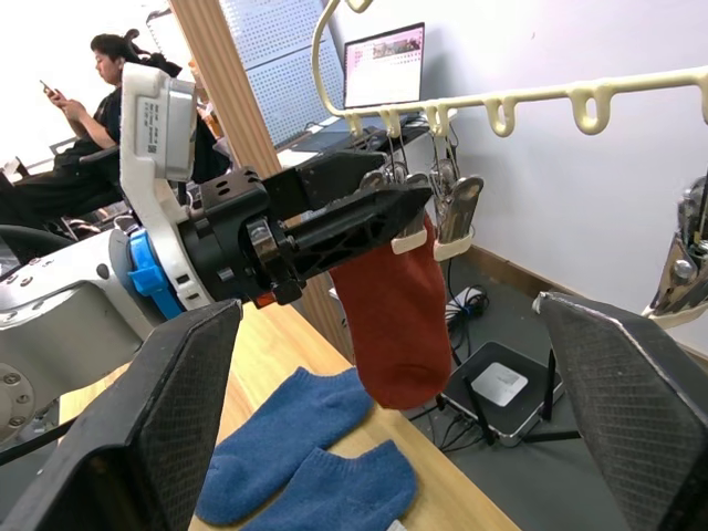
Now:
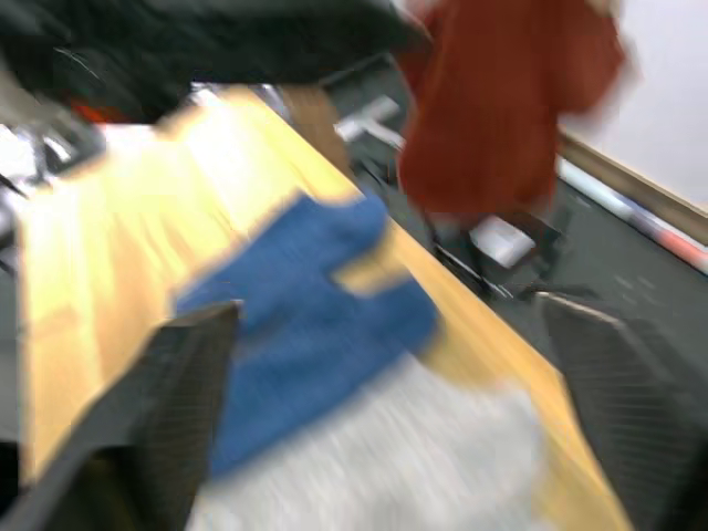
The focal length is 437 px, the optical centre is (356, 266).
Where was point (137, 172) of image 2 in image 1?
hidden
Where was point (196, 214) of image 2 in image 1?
hidden
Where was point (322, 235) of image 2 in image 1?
[318, 403]
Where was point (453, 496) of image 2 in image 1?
out of view
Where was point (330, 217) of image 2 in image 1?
[325, 386]
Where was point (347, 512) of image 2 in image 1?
out of view
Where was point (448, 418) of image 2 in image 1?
out of view
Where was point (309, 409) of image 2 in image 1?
out of view
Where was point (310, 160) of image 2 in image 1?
[308, 332]
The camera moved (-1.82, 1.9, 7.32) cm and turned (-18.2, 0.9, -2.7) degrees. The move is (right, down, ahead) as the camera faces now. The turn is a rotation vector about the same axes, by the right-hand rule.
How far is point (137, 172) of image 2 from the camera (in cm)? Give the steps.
In image 1: hidden, so can't triangulate
Depth ≈ 51.8 cm
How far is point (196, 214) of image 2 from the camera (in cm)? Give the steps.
In image 1: hidden, so can't triangulate
Depth ≈ 44.3 cm
